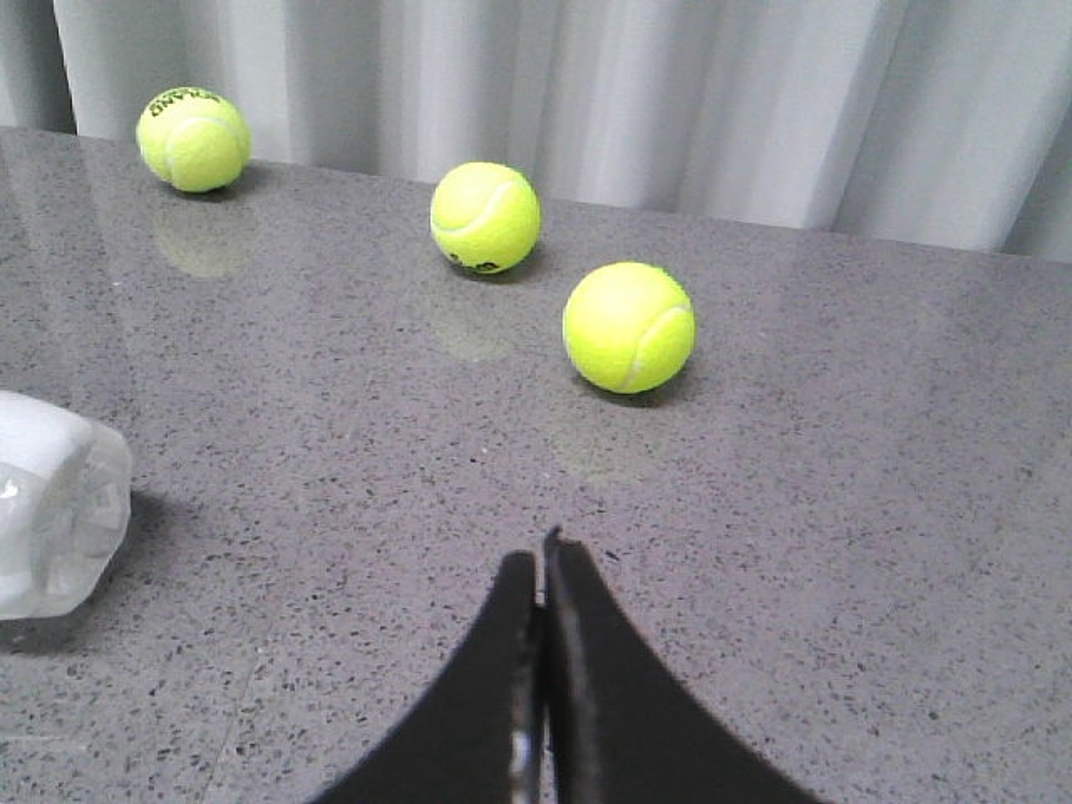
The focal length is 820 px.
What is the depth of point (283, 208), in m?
0.558
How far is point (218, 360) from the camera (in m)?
0.411
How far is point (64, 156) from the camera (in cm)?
58.5
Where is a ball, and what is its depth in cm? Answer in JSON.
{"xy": [627, 317], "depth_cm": 39.1}
